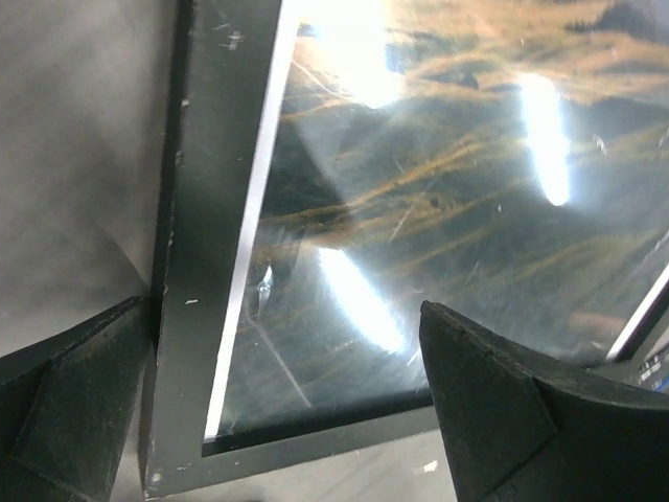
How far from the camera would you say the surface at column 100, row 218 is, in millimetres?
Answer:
That's 124 millimetres.
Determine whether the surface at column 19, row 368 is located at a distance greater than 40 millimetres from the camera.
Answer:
yes
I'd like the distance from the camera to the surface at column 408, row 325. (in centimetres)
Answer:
That's 21.2 centimetres.
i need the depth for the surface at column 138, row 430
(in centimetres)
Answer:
That's 17.3 centimetres.
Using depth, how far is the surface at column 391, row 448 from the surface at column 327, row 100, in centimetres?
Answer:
Roughly 21.9 centimetres.
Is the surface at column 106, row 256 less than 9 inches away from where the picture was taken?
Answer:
yes
